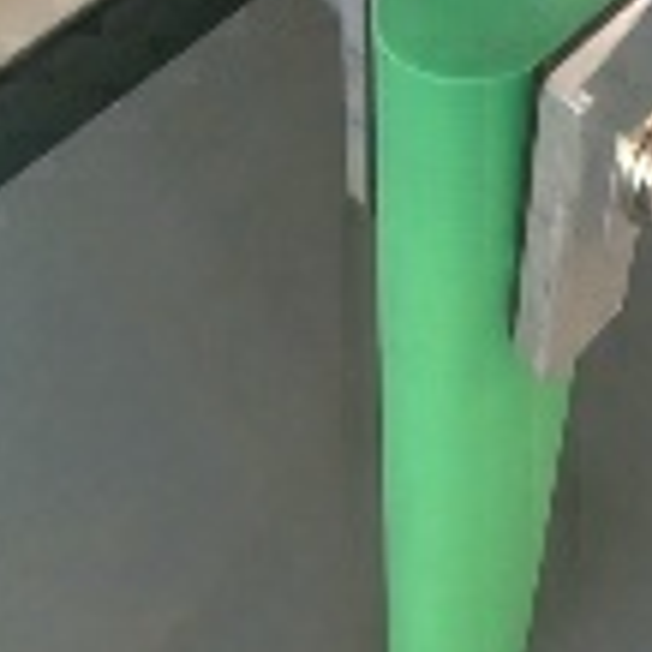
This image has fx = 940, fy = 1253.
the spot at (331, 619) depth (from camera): 319 mm
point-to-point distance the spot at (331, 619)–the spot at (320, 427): 50 mm
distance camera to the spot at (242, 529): 304 mm
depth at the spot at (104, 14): 337 mm
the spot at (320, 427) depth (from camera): 315 mm
